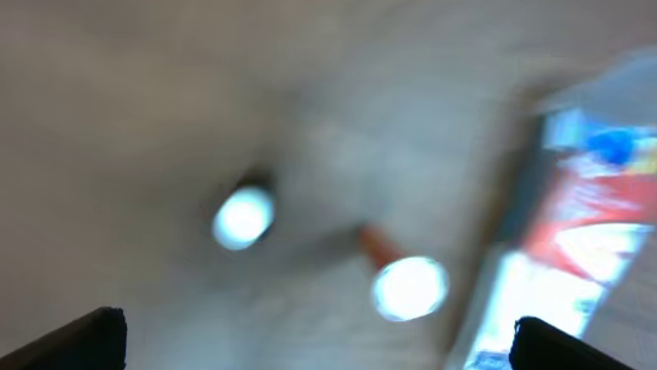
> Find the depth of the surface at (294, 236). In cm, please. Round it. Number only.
35
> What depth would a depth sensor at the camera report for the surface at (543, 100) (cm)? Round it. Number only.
35
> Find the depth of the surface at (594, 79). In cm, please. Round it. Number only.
35
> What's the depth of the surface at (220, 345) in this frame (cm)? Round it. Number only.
36
